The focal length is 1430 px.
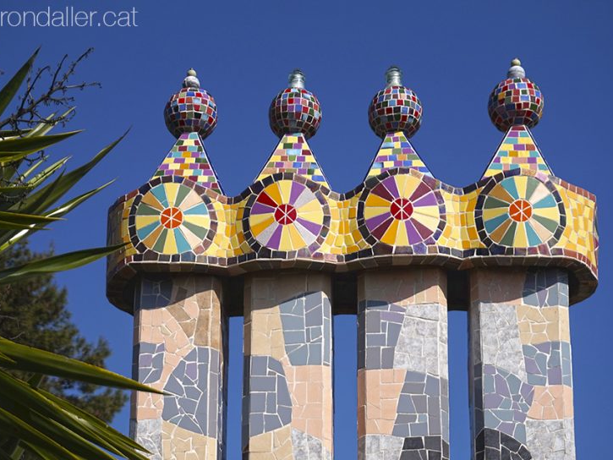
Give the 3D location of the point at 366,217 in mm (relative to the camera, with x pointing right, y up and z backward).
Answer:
(628, 128, -14982)

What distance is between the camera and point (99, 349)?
1985 cm

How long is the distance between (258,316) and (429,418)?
2.09 metres

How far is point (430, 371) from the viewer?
14.6 metres

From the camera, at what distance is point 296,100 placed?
15922mm

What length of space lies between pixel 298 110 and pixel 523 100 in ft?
8.16

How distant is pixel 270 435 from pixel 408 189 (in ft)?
9.56

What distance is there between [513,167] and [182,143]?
3695 mm

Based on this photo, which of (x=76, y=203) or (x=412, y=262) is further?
(x=412, y=262)

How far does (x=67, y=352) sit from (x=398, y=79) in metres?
6.17

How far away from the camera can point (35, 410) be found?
7.40 m

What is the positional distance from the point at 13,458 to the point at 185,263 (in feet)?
22.7

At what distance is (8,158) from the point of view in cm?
772

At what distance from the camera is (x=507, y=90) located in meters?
15.8

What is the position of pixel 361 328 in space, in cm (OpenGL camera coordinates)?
(57, -102, -1490)

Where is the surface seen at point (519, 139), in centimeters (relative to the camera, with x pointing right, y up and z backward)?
(232, 99, -1562)

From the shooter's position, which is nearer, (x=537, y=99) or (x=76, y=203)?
(x=76, y=203)

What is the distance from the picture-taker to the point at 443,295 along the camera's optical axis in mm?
14971

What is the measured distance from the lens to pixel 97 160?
8708 millimetres

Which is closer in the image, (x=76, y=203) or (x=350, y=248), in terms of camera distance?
(x=76, y=203)

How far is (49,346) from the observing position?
62.3ft
